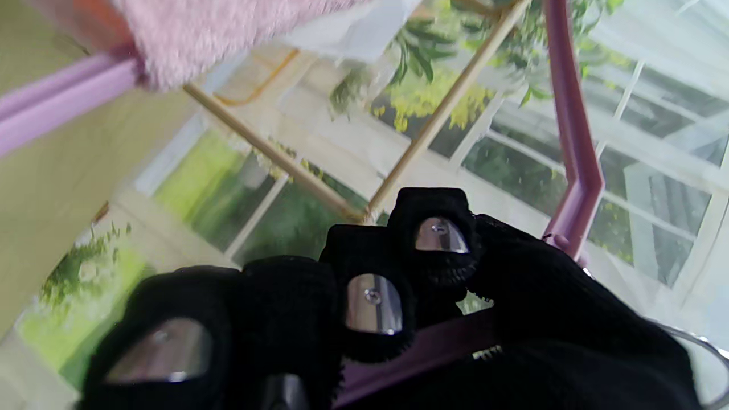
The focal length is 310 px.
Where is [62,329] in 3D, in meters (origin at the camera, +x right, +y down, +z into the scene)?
(-0.461, 0.196, 0.487)

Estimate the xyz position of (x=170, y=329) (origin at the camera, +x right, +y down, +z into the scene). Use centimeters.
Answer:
(-3.0, 2.0, 5.0)

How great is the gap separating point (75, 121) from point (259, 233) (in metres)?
0.279

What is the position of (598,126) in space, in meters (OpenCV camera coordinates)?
(0.428, -0.139, 0.536)

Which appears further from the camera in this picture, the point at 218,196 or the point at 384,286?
the point at 218,196

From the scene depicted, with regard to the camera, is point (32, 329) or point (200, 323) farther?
point (32, 329)

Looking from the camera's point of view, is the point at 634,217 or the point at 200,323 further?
the point at 634,217

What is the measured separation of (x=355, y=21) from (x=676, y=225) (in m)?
0.642

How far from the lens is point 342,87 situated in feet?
1.870

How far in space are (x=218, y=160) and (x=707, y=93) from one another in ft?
2.886

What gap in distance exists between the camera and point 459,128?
55.2cm

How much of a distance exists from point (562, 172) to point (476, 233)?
54.6 cm

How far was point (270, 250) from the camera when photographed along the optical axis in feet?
1.687

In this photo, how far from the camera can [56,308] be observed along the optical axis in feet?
1.613

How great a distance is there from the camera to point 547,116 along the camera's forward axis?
55.2 centimetres

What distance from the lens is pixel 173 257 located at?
0.524 meters

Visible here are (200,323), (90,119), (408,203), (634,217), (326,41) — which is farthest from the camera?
(326,41)

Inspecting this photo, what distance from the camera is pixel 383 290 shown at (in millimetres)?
64

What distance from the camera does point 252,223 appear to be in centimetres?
52.6

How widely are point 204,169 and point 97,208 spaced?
0.561ft

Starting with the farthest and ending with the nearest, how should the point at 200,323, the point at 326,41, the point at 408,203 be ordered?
the point at 326,41 > the point at 408,203 > the point at 200,323

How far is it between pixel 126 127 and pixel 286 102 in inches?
9.89

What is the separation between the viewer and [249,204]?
53.3 cm
